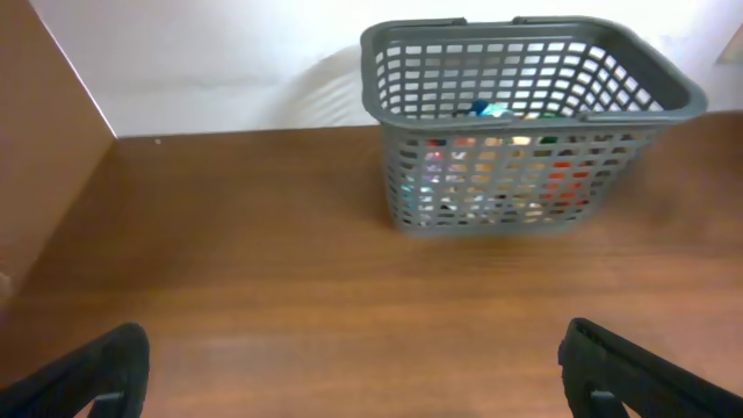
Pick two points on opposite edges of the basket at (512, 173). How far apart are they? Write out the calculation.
True span ~ 36.9 cm
Opposite edges: (382, 130), (691, 117)
Span in the image = sqrt((691 - 382)**2 + (130 - 117)**2) = 309 px
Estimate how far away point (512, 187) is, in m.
0.559
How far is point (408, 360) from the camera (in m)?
0.531
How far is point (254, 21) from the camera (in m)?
0.719
